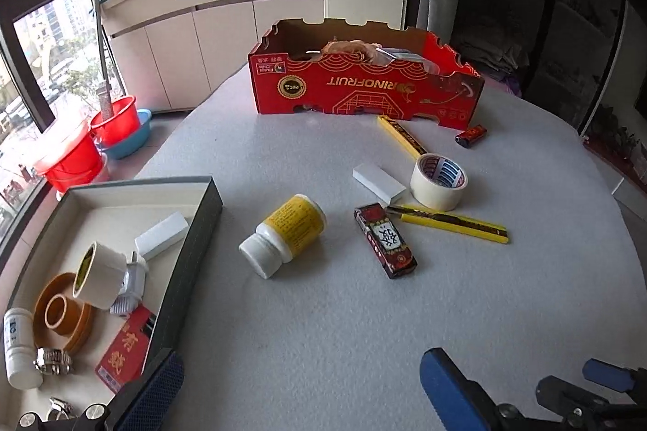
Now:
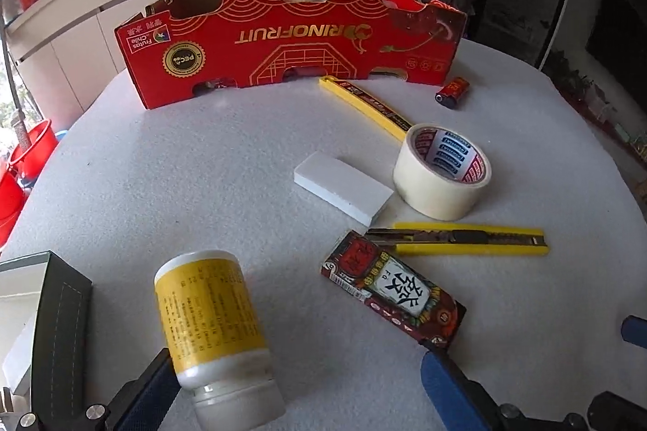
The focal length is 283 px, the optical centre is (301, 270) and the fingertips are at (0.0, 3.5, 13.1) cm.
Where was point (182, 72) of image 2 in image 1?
[289, 95]
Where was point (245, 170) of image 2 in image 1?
[325, 164]
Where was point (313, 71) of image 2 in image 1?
[374, 111]
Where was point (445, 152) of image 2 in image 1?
[445, 172]
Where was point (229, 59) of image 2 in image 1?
[321, 93]
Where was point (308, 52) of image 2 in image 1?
[372, 98]
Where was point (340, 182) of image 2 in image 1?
[378, 179]
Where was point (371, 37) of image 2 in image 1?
[415, 92]
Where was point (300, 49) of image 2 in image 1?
[367, 95]
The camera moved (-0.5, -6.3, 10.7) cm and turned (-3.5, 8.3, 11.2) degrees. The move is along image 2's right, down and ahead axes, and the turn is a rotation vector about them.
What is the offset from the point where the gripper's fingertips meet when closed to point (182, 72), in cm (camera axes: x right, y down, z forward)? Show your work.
Same point in image 1: (289, 95)
Lens distortion: too large to triangulate
Estimated depth ≈ 17.2 cm
Right of the camera ≈ -9.7 cm
Down from the camera ≈ -16.0 cm
Offset = (right, down, depth) - fingertips = (-9.7, -16.0, 17.2) - (0.0, 3.5, 13.1) = (-9.7, -19.5, 4.1) cm
Would the fingertips close on that exact spot? no
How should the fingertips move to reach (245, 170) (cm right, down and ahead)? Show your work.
Same point in image 1: (325, 164)
Lens distortion: too large to triangulate
Estimated depth ≈ 15.6 cm
Right of the camera ≈ -3.3 cm
Down from the camera ≈ -5.8 cm
Offset = (right, down, depth) - fingertips = (-3.3, -5.8, 15.6) - (0.0, 3.5, 13.1) = (-3.3, -9.3, 2.5) cm
Would the fingertips close on that exact spot? no
